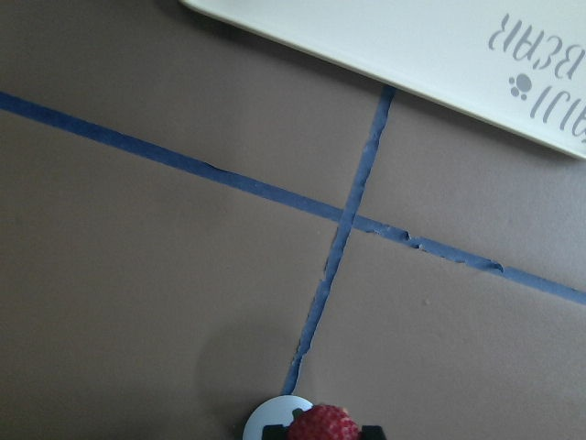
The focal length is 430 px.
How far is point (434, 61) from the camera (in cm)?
30.2
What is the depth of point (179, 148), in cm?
27.3
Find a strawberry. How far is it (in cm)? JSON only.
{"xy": [324, 422], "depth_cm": 14.8}
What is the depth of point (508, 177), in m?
0.32
